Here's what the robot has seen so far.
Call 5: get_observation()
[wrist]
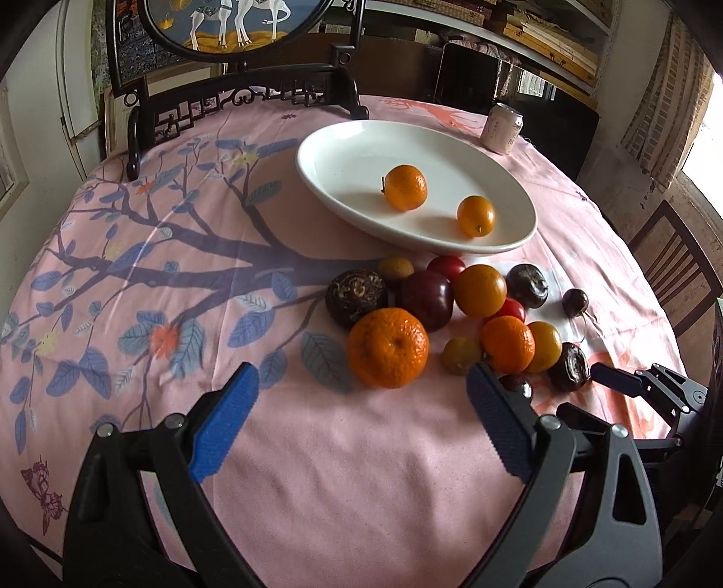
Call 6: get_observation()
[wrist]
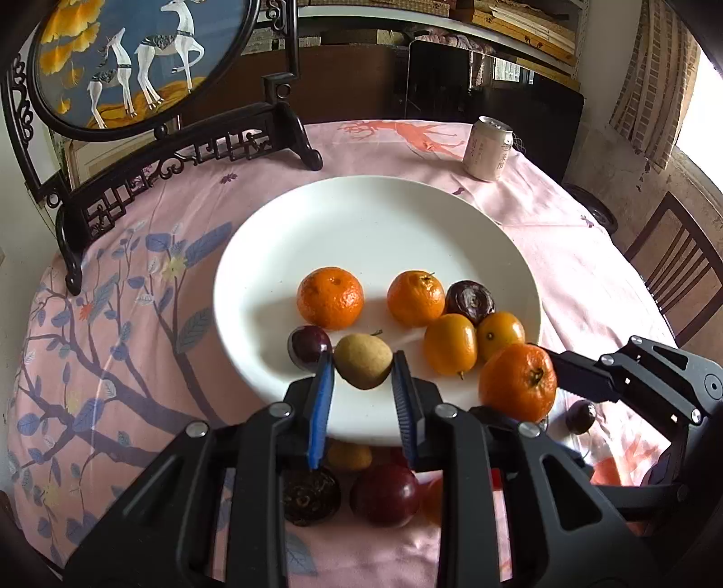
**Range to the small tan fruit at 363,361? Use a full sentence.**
In this image, the depth of the small tan fruit at 363,361 is roughly 110 mm.

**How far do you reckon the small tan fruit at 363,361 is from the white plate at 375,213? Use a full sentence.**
distance from the small tan fruit at 363,361 to the white plate at 375,213 is roughly 203 mm

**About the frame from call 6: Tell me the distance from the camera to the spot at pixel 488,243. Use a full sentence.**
The camera is separated from the spot at pixel 488,243 by 248 mm.

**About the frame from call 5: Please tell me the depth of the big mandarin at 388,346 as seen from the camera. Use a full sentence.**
From the lens, the big mandarin at 388,346 is about 139 mm away.

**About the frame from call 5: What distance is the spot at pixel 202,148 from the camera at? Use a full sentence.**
The camera is separated from the spot at pixel 202,148 by 302 mm.

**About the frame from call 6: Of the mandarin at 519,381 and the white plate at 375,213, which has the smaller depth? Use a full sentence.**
Checking the mandarin at 519,381 against the white plate at 375,213, the one with less depth is the mandarin.

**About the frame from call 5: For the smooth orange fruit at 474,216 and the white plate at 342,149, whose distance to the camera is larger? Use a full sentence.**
Comparing how far the smooth orange fruit at 474,216 and the white plate at 342,149 are from the camera, the farther is the white plate.

